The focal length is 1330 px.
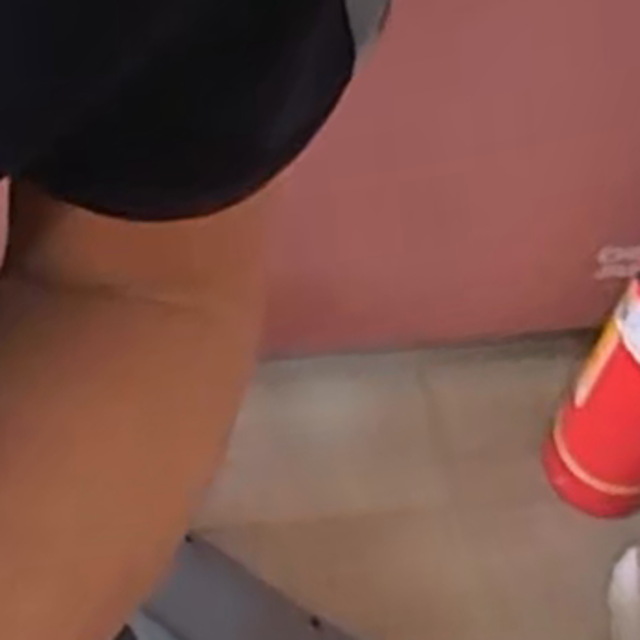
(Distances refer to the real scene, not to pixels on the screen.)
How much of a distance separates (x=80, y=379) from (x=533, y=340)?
49.85 inches

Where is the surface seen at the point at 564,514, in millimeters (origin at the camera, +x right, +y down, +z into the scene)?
(261, 209, 1443)

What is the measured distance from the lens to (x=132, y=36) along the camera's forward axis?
0.268 meters

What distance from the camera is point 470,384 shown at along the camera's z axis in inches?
60.69

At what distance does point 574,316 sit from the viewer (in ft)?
5.094

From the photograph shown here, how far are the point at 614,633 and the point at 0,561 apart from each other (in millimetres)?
1104

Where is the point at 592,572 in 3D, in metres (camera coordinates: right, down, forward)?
(0.283, 0.263, 1.402)

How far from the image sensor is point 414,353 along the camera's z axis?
1.566 metres

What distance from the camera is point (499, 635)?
135.9 cm

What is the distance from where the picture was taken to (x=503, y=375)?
1548 millimetres

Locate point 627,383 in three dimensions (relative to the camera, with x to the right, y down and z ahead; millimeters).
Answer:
(301, 62, 1326)

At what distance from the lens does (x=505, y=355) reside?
157.9 cm

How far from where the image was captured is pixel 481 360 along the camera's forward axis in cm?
156.3

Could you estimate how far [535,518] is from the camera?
1440 mm
